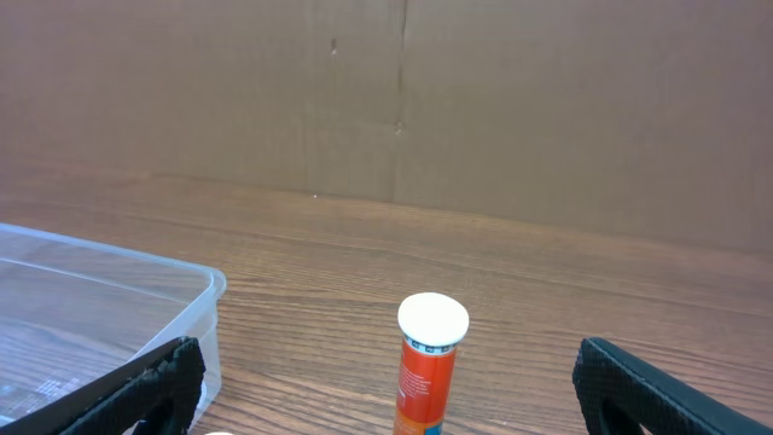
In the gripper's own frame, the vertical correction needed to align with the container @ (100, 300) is 12.5 cm down.
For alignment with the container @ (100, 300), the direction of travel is left.
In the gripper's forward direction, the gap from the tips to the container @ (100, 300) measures 18.9 cm.
